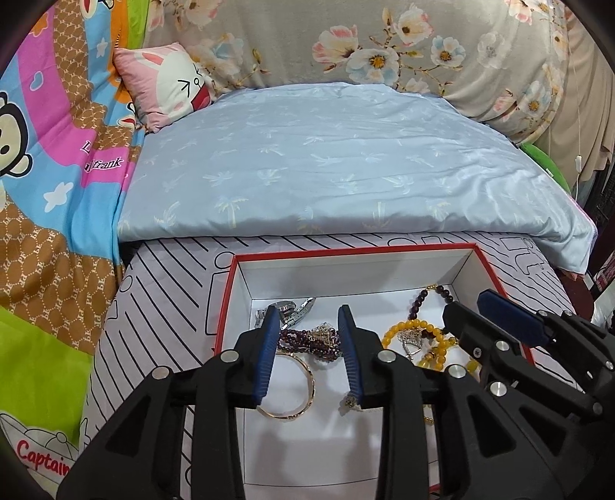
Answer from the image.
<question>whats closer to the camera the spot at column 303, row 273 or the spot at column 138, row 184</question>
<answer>The spot at column 303, row 273 is in front.</answer>
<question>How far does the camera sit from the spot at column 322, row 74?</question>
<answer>Maybe 76.2 centimetres.</answer>
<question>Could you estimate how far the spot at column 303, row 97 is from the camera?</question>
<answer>70.7 centimetres from the camera.</answer>
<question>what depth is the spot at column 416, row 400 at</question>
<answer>Approximately 5.3 centimetres.</answer>
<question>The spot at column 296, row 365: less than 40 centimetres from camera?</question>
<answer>Yes</answer>
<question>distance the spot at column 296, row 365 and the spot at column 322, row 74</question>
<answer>Looks like 99.7 centimetres.</answer>
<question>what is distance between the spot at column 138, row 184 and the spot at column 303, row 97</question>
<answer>63.3 centimetres</answer>
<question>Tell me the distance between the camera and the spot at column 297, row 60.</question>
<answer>It's about 70.5 centimetres away.</answer>
